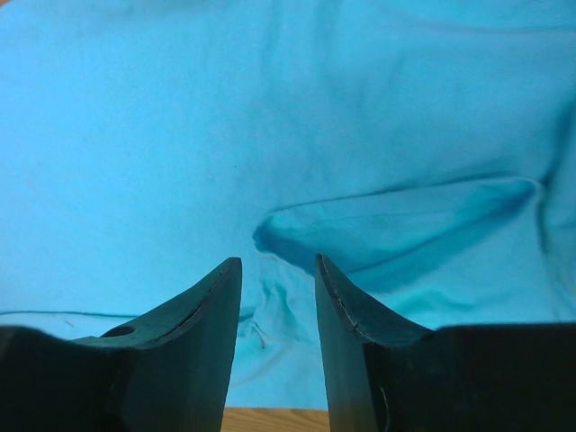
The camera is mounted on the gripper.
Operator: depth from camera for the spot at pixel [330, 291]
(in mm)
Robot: 103
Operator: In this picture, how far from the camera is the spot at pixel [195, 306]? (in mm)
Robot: 91
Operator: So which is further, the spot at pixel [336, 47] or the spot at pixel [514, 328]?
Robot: spot at pixel [336, 47]
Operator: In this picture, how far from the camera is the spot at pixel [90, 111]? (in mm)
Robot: 246
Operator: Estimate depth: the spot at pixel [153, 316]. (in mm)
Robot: 86
